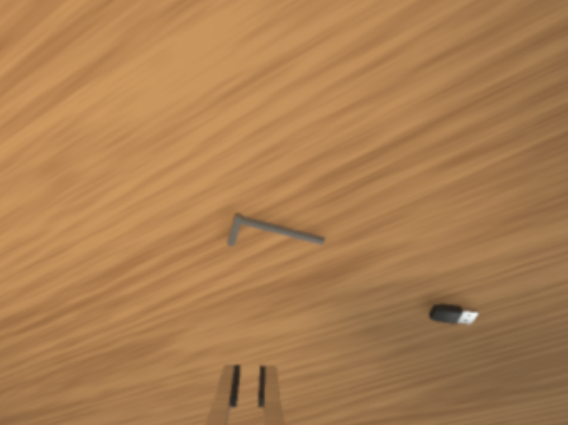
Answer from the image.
1. Guess how far pixel (x=426, y=367) is from the lens. Give it in cm. Digits only.
31.5
2. Is the camera closer to the plug @ (x=453, y=313) than to pixel (x=317, y=149)? Return a boolean.
false
3. The hex key @ (x=270, y=228) or pixel (x=362, y=107): which one is farther away from the camera?
hex key @ (x=270, y=228)
